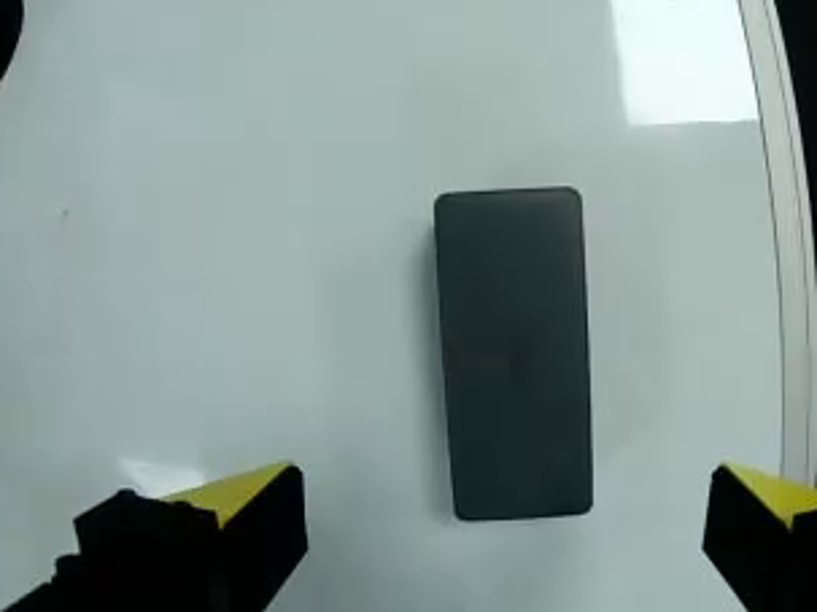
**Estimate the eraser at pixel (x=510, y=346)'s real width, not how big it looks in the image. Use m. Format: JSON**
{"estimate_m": 0.047}

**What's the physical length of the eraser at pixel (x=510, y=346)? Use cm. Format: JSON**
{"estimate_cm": 10.8}

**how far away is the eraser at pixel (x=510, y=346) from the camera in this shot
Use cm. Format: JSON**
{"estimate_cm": 17.7}

